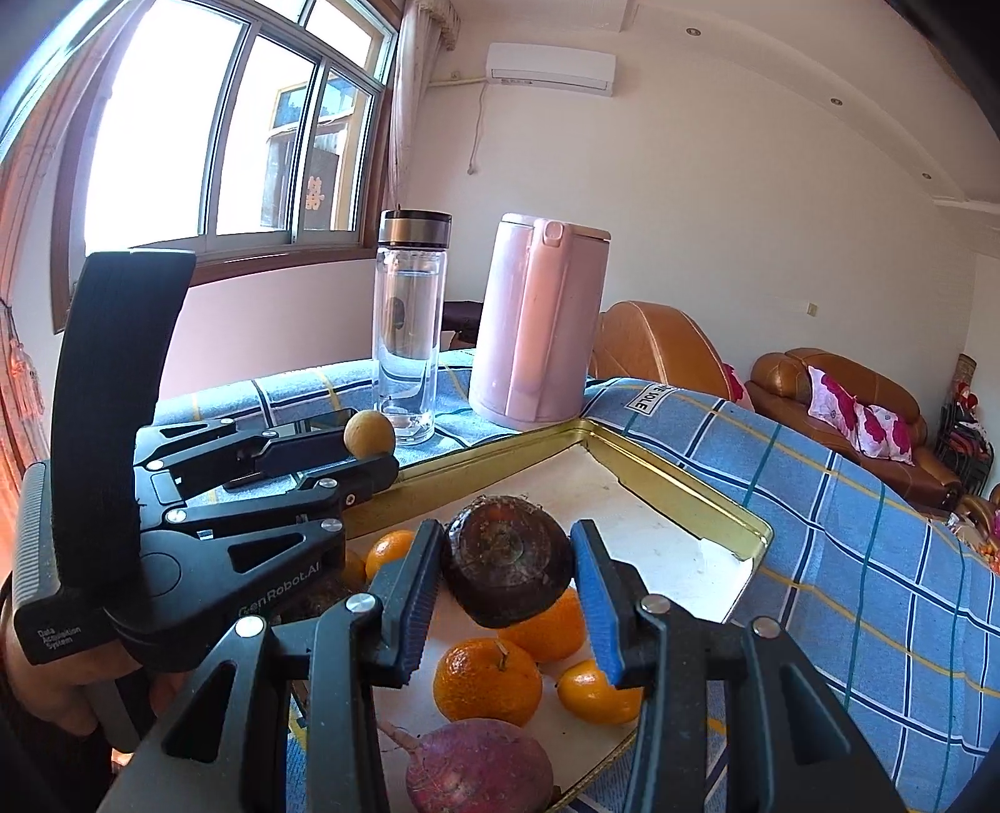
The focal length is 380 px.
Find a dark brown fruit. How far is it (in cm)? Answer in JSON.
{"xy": [505, 557], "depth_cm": 10.7}
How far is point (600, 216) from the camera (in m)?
2.072
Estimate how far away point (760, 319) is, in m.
2.141
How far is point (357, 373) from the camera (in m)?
0.429
